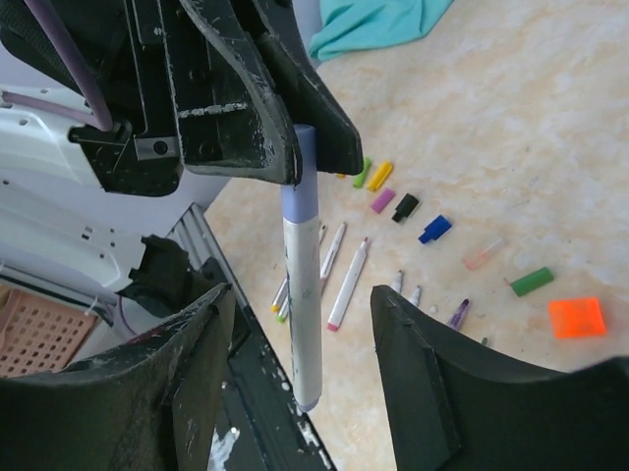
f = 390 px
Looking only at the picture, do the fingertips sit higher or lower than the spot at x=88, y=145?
lower
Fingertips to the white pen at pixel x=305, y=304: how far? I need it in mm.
13 mm
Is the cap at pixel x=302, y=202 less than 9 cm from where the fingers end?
yes
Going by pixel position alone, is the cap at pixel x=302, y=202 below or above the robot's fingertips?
above
